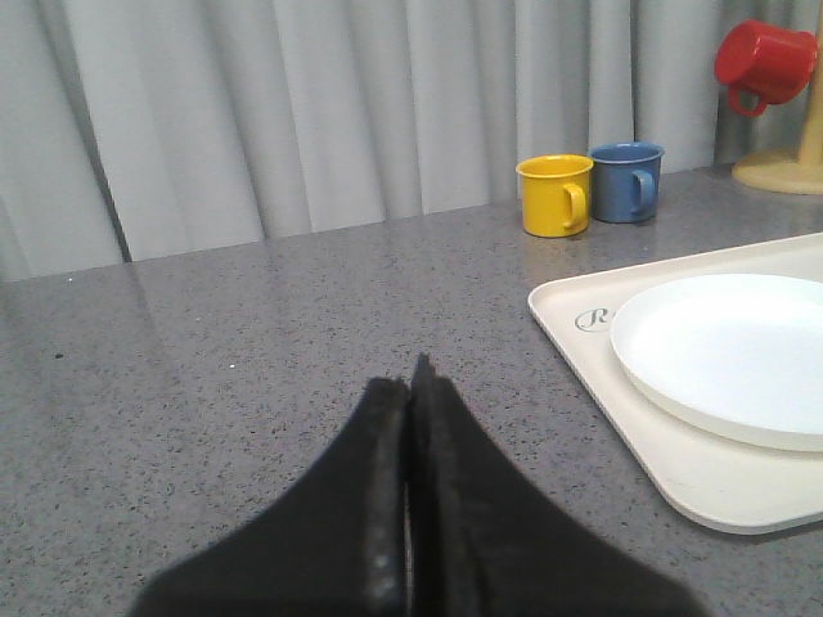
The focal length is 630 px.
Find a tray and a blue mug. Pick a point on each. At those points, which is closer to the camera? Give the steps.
Tray: pixel (736, 487), depth: about 31.8 cm
Blue mug: pixel (626, 167), depth: about 62.8 cm
Depths: 31.8 < 62.8
Answer: tray
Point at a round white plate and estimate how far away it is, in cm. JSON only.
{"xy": [722, 347], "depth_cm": 42.3}
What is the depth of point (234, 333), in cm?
54.2
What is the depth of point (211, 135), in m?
0.69
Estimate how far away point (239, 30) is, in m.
0.67
